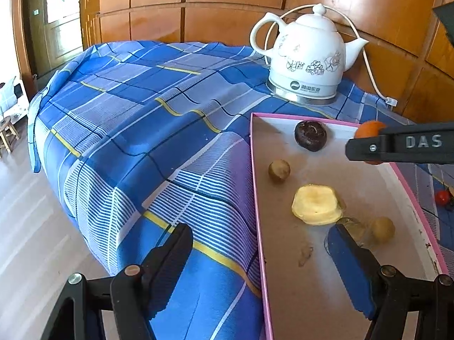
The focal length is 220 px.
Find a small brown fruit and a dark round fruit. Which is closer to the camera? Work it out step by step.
Small brown fruit: pixel (278, 170), depth ≈ 22.7 cm
Dark round fruit: pixel (309, 132), depth ≈ 28.0 cm
Compare the depths: 22.7 < 28.0
Closer to the camera: small brown fruit
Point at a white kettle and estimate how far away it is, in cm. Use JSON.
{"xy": [309, 54], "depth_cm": 33.8}
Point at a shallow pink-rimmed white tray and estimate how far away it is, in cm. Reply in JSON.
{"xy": [315, 332], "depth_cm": 12.9}
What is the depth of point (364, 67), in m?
0.475
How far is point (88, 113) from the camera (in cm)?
30.2
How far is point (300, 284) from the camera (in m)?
0.160
